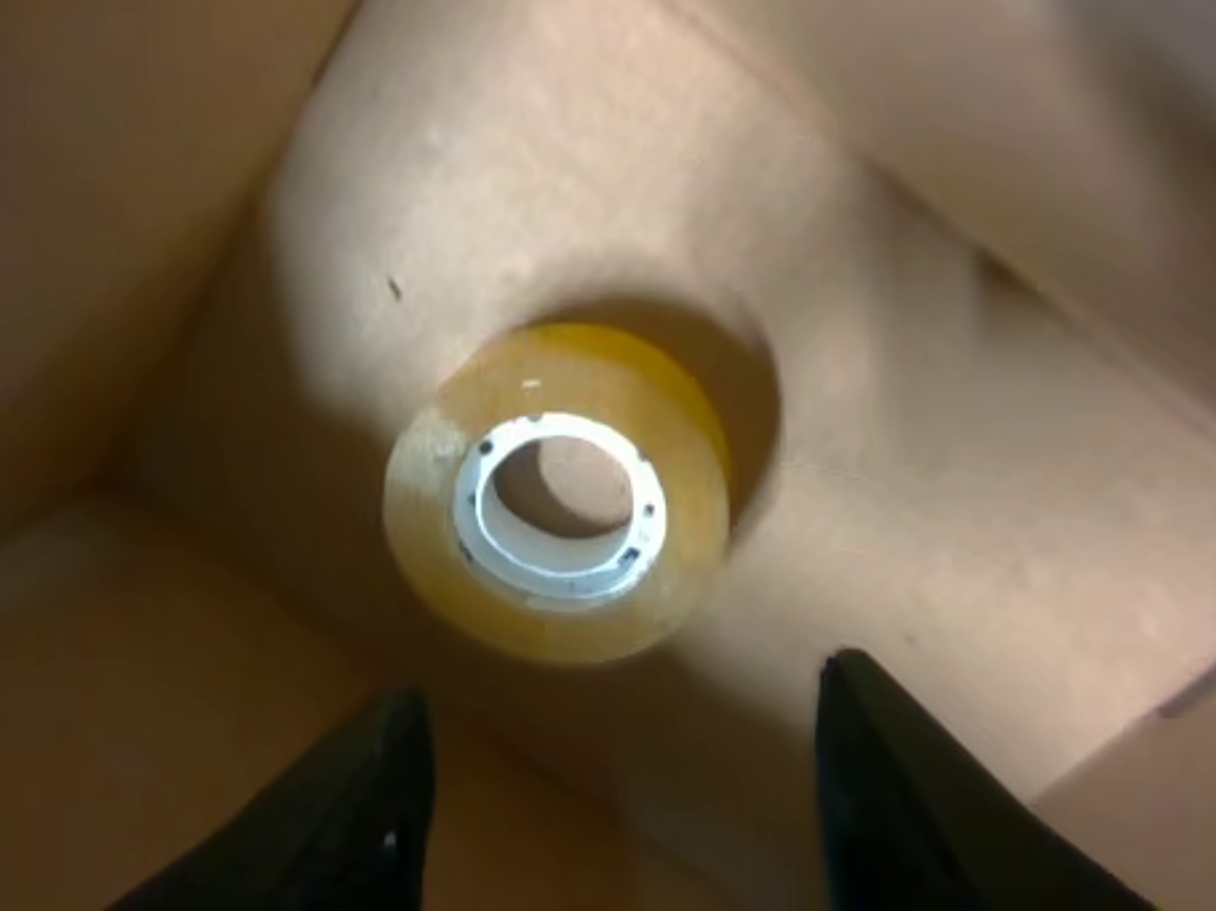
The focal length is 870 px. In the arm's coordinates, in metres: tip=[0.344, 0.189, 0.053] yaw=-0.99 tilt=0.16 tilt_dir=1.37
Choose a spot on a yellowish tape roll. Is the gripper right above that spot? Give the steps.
Yellowish tape roll: at (554, 495)
Going straight down, the gripper lands at: (637, 545)
Offset right in the picture: about -0.016 m
Offset up in the picture: about 0.002 m
Picture right, in the arm's axes = (cos(yaw), sin(yaw)) = (cos(-0.99), sin(-0.99)) = (0.549, -0.836)
Picture up, in the arm's axes = (-sin(yaw), cos(yaw)) = (0.836, 0.549)
Move = offset right * picture right + offset up * picture up = -0.016 * (0.549, -0.836) + 0.002 * (0.836, 0.549) = (-0.007, 0.014) m
Target = tip + move = (0.344, 0.189) + (-0.007, 0.014) = (0.337, 0.203) m
Length of the move = sqrt((-0.007)^2 + 0.014^2) = 0.016 m
Lined up (within 0.02 m)? 0.016 < 0.02, so yes
